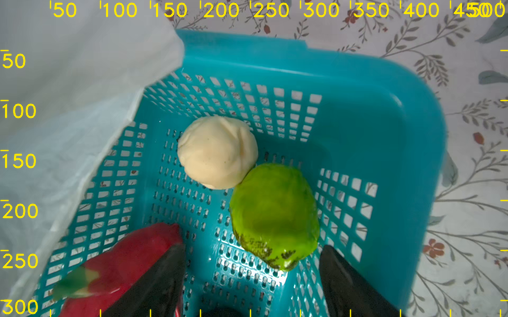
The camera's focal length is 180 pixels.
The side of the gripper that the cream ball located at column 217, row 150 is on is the left.
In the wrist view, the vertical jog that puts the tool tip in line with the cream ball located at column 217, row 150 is 1 inch up.
